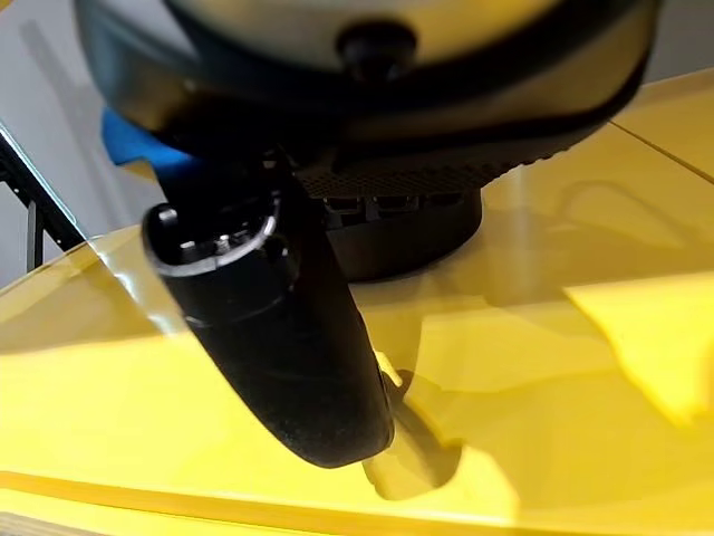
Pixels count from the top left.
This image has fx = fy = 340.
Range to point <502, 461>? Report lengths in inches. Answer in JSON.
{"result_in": 3.8}

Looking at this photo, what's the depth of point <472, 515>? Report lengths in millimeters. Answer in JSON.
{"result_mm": 87}

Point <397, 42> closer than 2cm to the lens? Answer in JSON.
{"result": false}

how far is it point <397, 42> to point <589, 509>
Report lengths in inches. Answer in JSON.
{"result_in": 4.3}

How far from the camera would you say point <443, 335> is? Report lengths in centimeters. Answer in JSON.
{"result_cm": 13.6}

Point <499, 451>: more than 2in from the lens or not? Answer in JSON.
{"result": true}

